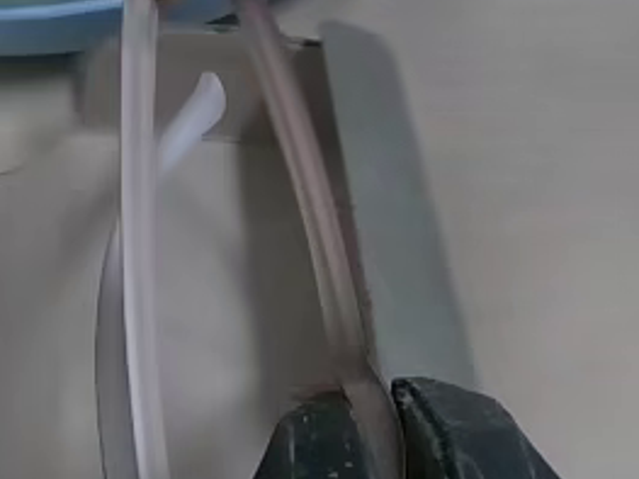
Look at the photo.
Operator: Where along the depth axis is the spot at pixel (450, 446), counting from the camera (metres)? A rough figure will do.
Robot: 0.08 metres
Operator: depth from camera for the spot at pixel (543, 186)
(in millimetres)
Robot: 174 millimetres
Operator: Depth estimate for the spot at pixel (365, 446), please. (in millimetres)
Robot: 83 millimetres
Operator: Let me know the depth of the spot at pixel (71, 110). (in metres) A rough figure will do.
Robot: 0.18 metres
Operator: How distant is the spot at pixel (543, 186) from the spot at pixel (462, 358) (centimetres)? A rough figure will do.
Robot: 4 centimetres
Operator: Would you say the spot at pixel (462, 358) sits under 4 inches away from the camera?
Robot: no
